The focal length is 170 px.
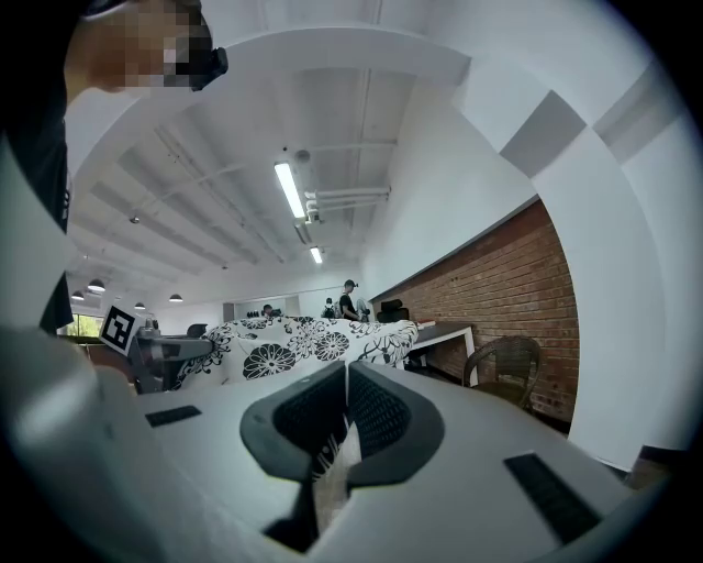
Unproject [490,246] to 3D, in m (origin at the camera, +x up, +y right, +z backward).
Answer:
(0.274, 1.106, -1.050)

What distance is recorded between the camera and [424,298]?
7.438 ft

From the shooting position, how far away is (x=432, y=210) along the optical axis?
4.989 ft

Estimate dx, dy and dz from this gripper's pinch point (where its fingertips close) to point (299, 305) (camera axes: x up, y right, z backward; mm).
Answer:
(-794, -1790, -5831)

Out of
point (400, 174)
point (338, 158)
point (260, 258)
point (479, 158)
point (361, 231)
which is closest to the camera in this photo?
point (479, 158)

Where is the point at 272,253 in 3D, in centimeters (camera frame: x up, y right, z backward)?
(94.5, -248.4, -517.5)

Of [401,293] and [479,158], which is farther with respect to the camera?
[401,293]

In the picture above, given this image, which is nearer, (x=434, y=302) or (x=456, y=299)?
(x=456, y=299)

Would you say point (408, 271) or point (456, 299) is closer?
point (456, 299)

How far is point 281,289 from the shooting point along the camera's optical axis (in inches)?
231.48

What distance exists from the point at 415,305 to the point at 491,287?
1522 millimetres

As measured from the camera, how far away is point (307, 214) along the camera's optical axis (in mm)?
2846

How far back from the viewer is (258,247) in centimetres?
494.8

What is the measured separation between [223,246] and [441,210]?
5.457m

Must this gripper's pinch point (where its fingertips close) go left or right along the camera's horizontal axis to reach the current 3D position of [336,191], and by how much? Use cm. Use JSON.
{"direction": "left", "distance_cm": 17.1}

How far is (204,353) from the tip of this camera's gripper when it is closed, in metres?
0.272

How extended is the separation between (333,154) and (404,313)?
276.2 centimetres

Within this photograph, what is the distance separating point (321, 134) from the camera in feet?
5.791

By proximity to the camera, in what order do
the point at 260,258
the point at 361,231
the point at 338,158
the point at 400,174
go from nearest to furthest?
1. the point at 400,174
2. the point at 338,158
3. the point at 361,231
4. the point at 260,258

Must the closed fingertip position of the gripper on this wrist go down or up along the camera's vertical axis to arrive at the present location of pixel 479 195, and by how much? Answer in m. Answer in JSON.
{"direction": "up", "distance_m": 0.664}

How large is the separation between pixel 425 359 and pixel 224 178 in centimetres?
445.8

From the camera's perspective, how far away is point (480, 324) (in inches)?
49.00

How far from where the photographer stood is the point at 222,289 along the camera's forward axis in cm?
546.0

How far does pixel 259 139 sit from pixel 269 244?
3.252m

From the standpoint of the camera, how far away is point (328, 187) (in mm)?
2842

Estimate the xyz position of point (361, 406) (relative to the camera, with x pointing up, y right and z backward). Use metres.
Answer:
(-0.077, 0.008, -0.089)

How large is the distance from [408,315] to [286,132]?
3221 millimetres
